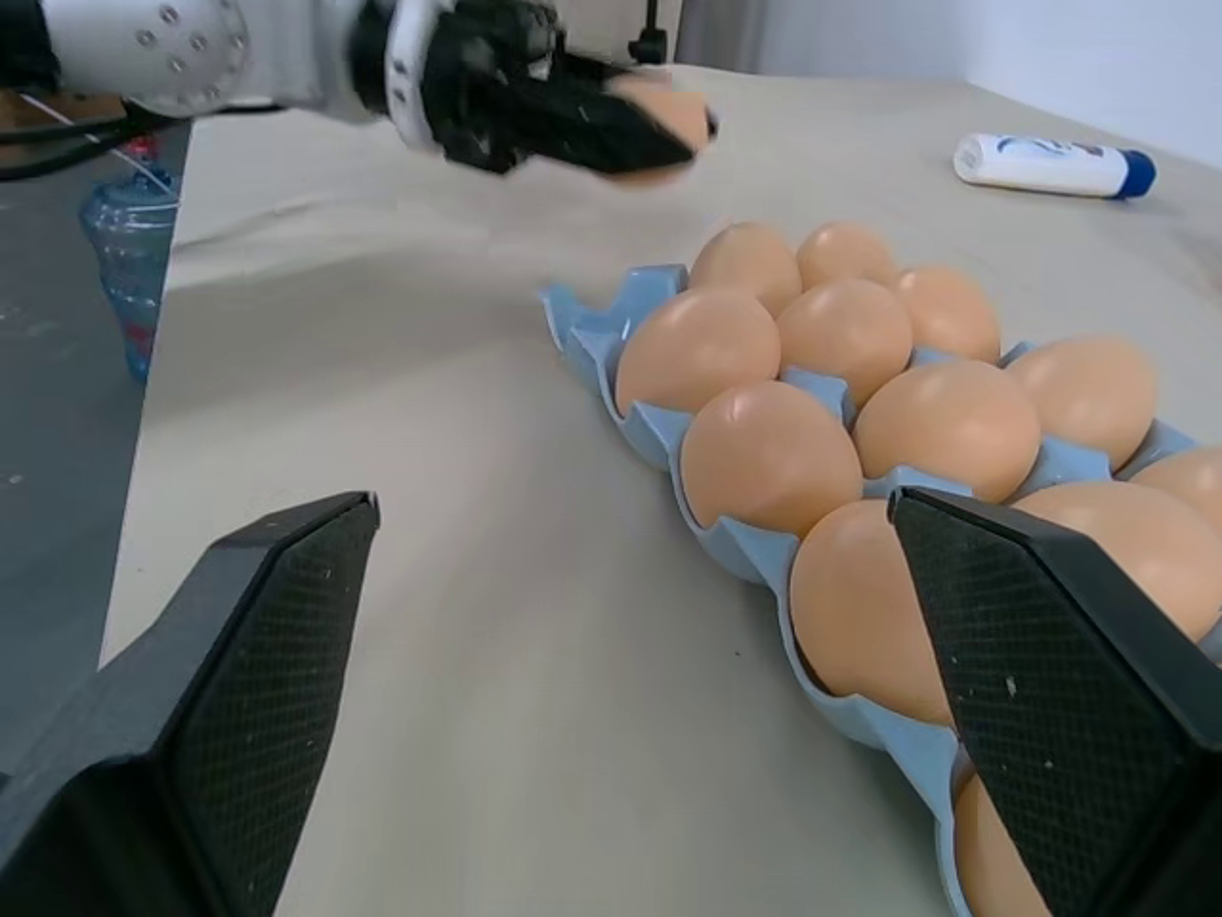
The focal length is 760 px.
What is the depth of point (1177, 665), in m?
0.061
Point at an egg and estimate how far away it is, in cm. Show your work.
Pixel: (766, 459)
Edge pixels: (683, 448), (858, 465)
Size in pixels = √((858 − 683)² + (465 − 448)²) = 176 px
Real size ≈ 4.1 cm
Distance = focal length × real size ÷ size in pixels = 760 × 4.1 ÷ 176 = 17.7 cm
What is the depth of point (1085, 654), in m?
0.065
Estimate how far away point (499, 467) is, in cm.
22.7
